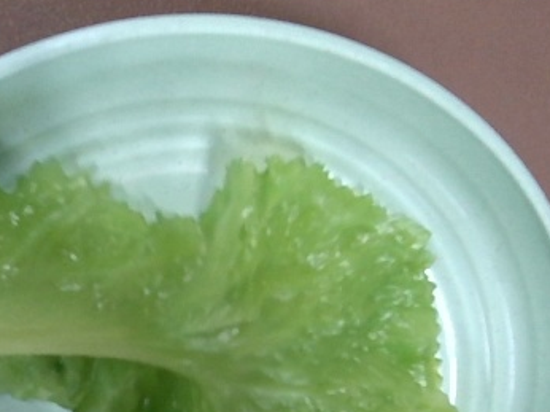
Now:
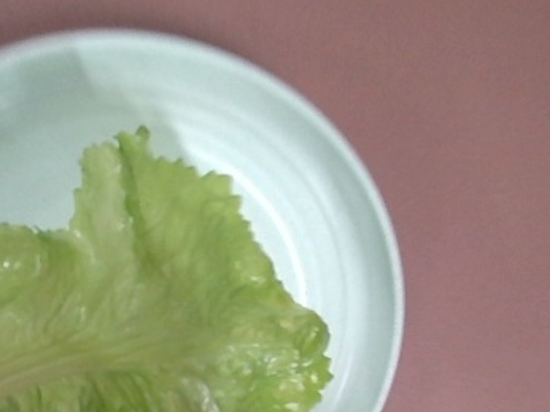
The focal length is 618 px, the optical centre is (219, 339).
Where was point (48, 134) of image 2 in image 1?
[103, 160]
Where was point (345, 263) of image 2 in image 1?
[502, 350]
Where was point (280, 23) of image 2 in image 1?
[438, 10]
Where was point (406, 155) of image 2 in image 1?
out of view
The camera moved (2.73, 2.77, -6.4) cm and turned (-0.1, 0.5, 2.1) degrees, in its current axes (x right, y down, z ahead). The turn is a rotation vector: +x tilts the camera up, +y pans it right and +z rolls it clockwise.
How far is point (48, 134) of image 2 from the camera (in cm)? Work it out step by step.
Match in image 1: (103, 160)
Lens distortion: small
Corrected for the turn = (103, 160) rotated by (0.1, -0.5, -2.1) degrees = (91, 163)
Shift in x = 91 - 48 = 43 px
Pixels from centre = 91 - 219 = -128 px
Depth = (focal length * move right - pixels from centre * move ahead) / shift = (618 * 2.73 - (-128) * (-6.4)) / 43 = (1687.14 - 819.2) / 43 = 867.94 / 43 = 20.2 cm
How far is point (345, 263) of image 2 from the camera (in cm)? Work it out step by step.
Match in image 1: (502, 350)
Lens distortion: small
Corrected for the turn = (502, 350) rotated by (0.1, -0.5, -2.1) degrees = (496, 339)
Shift in x = 496 - 345 = 151 px
Pixels from centre = 496 - 219 = 277 px
Depth = (focal length * move right - pixels from centre * move ahead) / shift = (618 * 2.73 - 277 * (-6.4)) / 151 = (1687.14 - (-1772.8)) / 151 = 3459.94 / 151 = 22.9 cm
